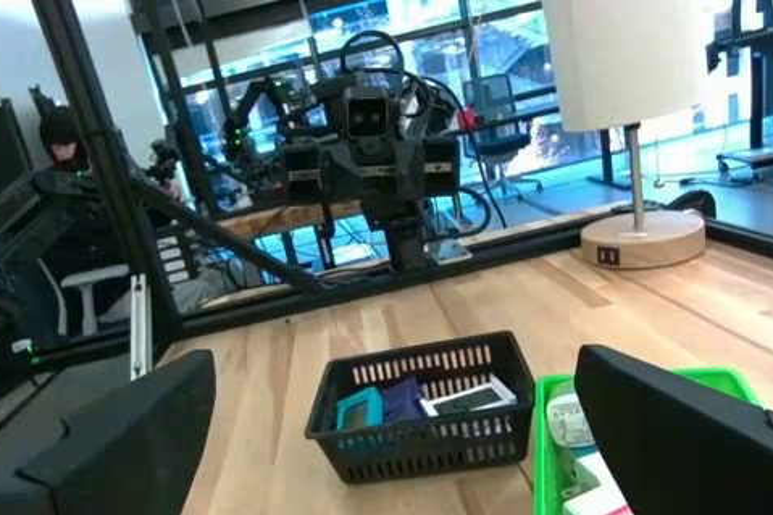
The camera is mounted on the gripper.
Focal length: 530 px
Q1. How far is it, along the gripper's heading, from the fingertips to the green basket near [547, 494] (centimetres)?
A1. 11.2

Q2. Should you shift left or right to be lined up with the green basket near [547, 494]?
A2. right

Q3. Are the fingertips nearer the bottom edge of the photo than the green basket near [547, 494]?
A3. no

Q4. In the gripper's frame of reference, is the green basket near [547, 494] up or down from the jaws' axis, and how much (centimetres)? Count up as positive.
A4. -13.3

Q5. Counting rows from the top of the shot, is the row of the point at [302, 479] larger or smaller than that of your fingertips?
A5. larger

